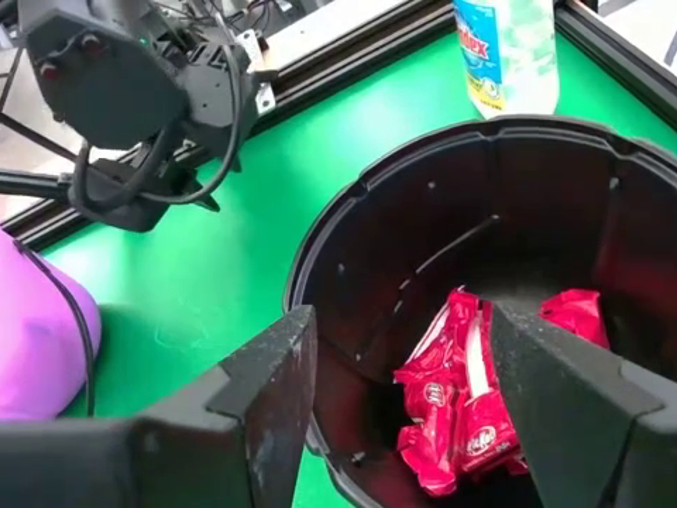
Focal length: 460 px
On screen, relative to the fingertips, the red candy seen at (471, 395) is lower.
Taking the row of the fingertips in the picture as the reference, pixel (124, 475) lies below it.
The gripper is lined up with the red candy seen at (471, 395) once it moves 50mm to the right and 103mm down.
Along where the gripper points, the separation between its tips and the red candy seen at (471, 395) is 106mm.
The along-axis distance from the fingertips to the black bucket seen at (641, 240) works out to 101mm.
